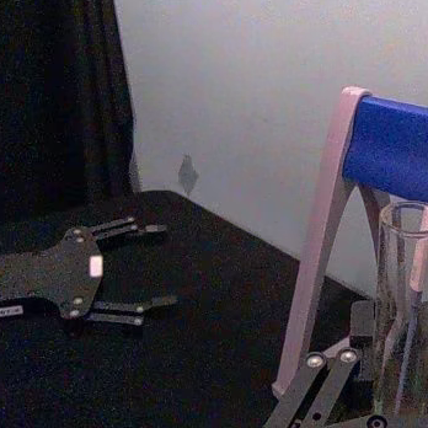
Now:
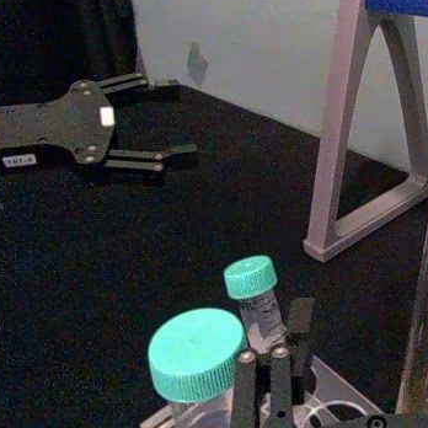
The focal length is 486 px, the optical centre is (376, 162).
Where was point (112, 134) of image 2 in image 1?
[99, 286]
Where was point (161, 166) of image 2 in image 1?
[141, 320]
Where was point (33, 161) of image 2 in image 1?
[20, 312]
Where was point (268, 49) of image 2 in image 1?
[256, 172]
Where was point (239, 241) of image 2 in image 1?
[209, 381]
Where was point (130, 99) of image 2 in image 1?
[120, 242]
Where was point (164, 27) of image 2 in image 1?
[160, 136]
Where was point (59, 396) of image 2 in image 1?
out of view
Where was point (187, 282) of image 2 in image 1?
out of view
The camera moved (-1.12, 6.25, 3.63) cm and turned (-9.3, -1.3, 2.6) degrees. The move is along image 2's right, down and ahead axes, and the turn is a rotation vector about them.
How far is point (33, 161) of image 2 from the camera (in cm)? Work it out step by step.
In image 1: (20, 312)
Lens distortion: too large to triangulate
Estimated depth ≈ 32.4 cm
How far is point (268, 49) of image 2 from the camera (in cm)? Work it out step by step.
In image 1: (256, 172)
Lens distortion: small
With the camera's turn undone = (256, 172) rotated by (9.3, 1.3, -2.6) degrees = (265, 98)
Disparity in y = 98 - 49 = 49 px
Pixels from centre = 98 - 162 = -64 px
Depth = (focal length × move down - pixels from centre × move ahead) / disparity = (486 × 6.25 - (-64) × 3.63) / 49 = (3037.5 - (-232.32)) / 49 = 3269.82 / 49 = 66.7 cm
